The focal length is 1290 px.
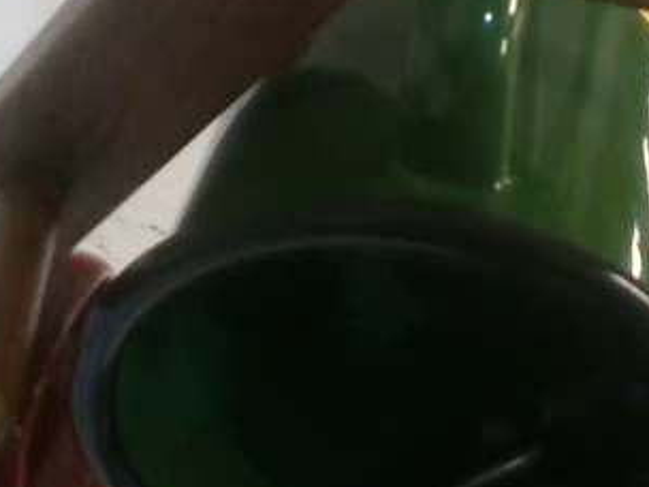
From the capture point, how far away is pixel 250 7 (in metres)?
0.172

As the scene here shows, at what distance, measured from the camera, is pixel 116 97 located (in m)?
0.187

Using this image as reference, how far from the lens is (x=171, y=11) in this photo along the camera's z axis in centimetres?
17.4

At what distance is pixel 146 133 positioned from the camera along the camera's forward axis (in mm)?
192

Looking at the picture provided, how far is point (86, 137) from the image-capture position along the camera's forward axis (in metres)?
0.194

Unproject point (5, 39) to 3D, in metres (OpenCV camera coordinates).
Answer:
(-0.107, -0.069, 0.445)

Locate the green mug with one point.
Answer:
(468, 274)

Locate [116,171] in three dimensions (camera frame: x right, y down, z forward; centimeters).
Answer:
(-3.1, -1.1, 19.8)

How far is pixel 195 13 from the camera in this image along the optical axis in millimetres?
174

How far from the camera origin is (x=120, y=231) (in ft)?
1.418

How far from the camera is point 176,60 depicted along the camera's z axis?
18.1 centimetres
